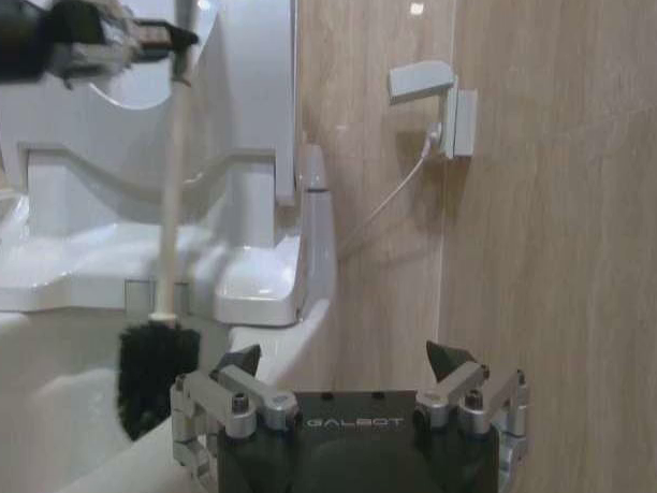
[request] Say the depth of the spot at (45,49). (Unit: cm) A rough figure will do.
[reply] About 28 cm from the camera.
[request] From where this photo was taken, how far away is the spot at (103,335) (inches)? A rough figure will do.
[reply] Depth: 18 in.
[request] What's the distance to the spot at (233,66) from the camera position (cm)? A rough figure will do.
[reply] Roughly 40 cm.
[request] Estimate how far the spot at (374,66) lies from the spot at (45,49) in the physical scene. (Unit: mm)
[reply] Just about 593 mm.
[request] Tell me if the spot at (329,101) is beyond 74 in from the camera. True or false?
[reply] False.
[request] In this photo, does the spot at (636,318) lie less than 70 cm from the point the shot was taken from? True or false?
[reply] True.
